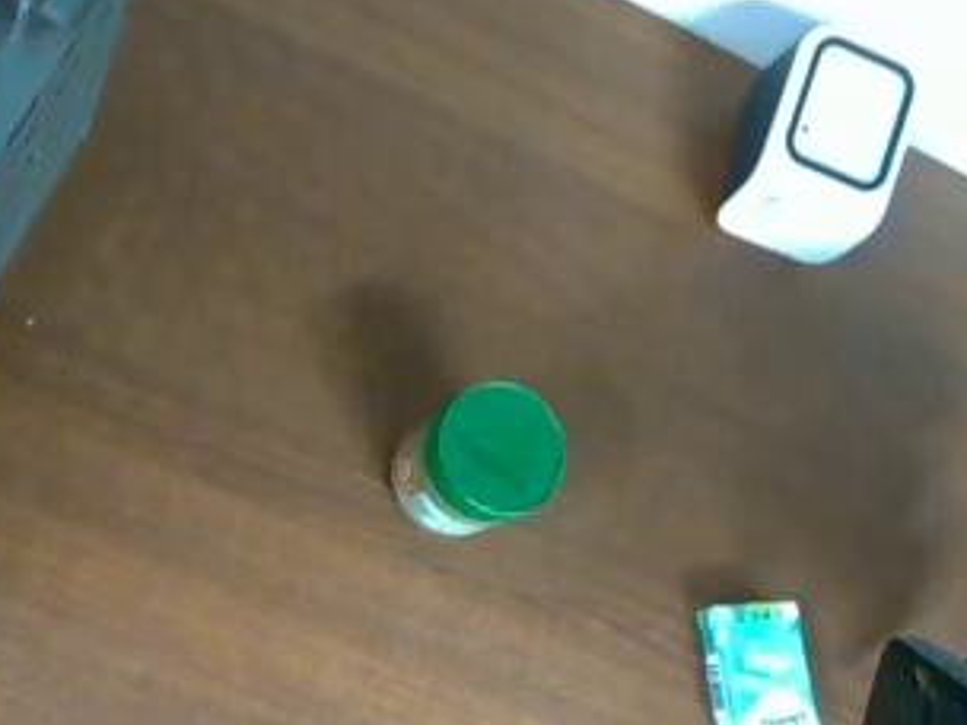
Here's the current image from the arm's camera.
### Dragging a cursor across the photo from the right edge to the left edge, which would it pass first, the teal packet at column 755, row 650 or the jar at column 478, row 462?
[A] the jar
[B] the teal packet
[B]

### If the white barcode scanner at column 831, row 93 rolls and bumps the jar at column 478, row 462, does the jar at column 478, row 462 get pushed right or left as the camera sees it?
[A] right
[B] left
[B]

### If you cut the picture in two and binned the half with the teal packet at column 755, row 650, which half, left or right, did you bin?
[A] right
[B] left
[A]

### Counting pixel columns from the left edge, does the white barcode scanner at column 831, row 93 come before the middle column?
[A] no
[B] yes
[A]

